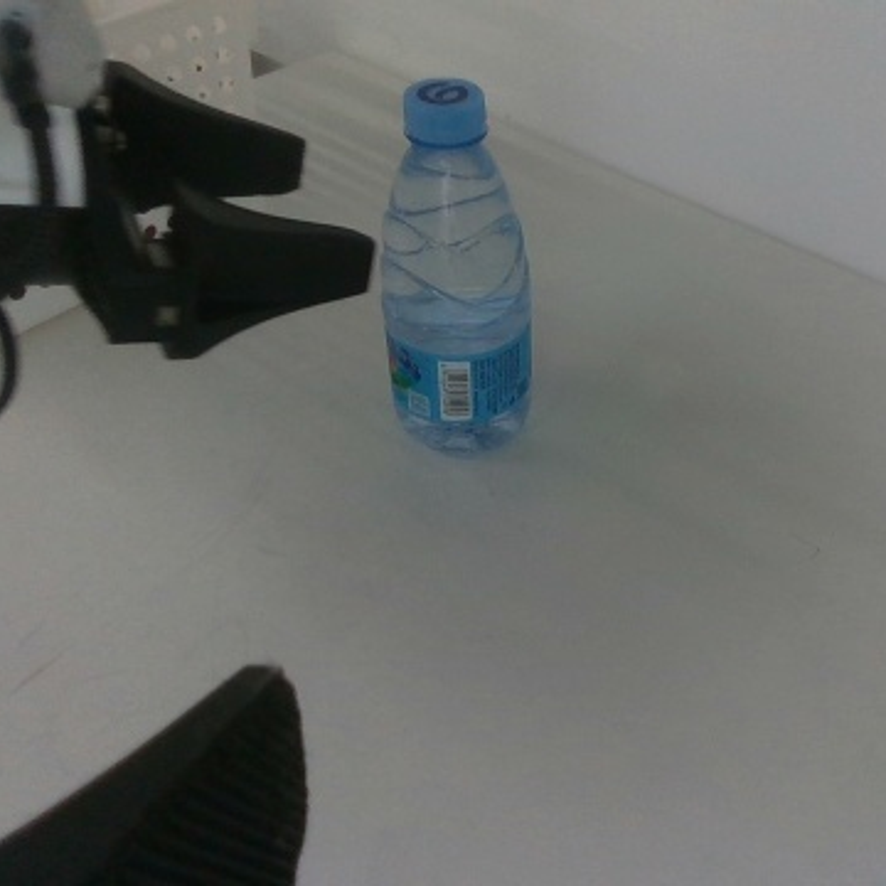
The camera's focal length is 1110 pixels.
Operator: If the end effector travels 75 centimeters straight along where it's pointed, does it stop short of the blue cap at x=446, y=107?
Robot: no
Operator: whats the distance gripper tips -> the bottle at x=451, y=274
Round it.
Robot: The bottle at x=451, y=274 is 36 centimeters away.
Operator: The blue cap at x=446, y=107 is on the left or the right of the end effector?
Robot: From what I can see, left.
